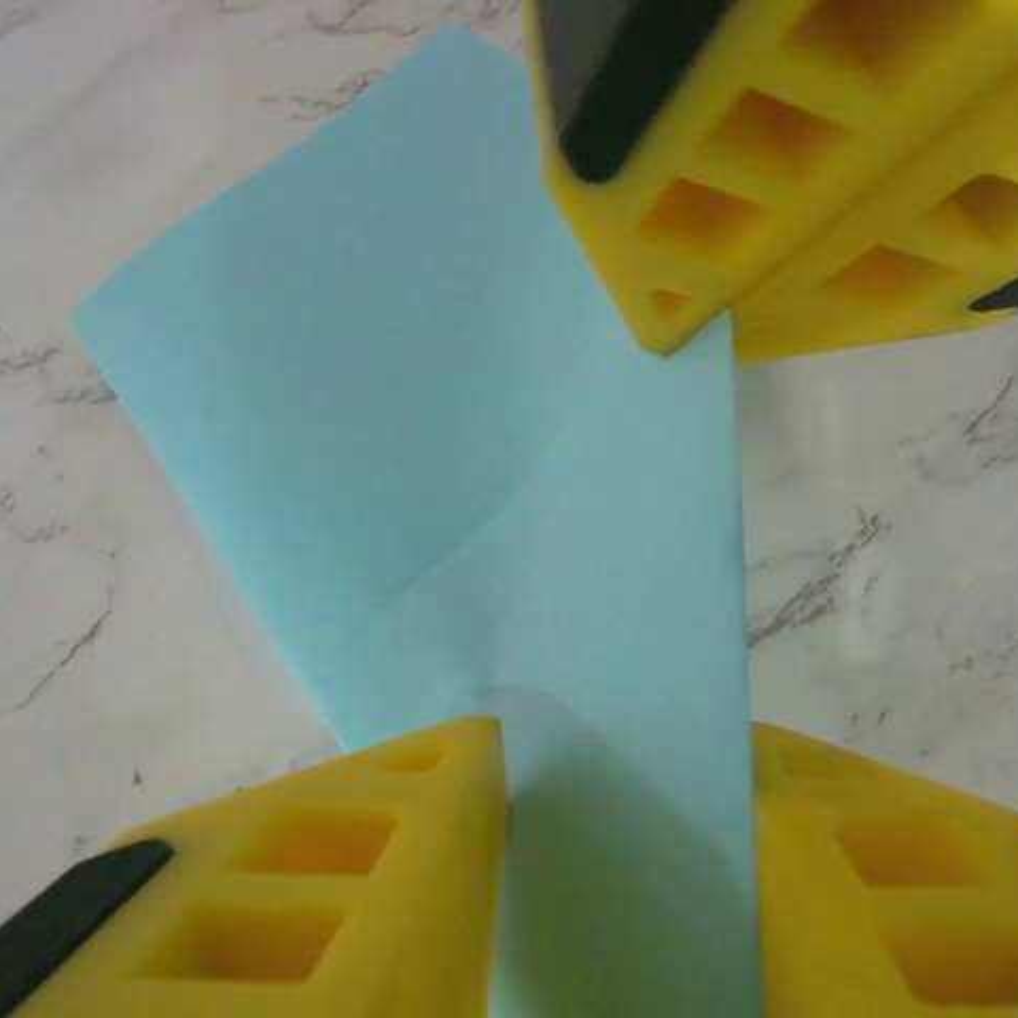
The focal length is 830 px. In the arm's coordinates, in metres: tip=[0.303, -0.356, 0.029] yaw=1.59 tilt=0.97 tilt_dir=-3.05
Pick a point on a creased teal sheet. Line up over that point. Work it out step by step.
Creased teal sheet: pixel (467, 499)
Spot straight below the gripper: (612, 764)
Offset right in the picture ≈ -0.023 m
Offset up in the picture ≈ 0.039 m
Picture right, in the arm's axes = (cos(yaw), sin(yaw)) = (cos(1.59), sin(1.59)) = (-0.019, 1.000)
Picture up, in the arm's axes = (-sin(yaw), cos(yaw)) = (-1.000, -0.019)
Move = offset right × picture right + offset up × picture up = -0.023 × (-0.019, 1.000) + 0.039 × (-1.000, -0.019) = (-0.039, -0.024) m
Target = tip + move = (0.303, -0.356) + (-0.039, -0.024) = (0.264, -0.380) m
Distance to move = √((-0.039)² + (-0.024)²) = 0.046 m
Lined up before moving (within 0.02 m)? 0.046 ≥ 0.02, so no
